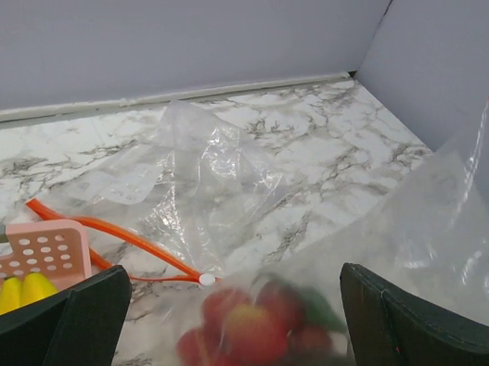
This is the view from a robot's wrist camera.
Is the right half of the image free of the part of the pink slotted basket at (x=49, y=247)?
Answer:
yes
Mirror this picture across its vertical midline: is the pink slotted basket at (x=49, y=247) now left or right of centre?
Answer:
right
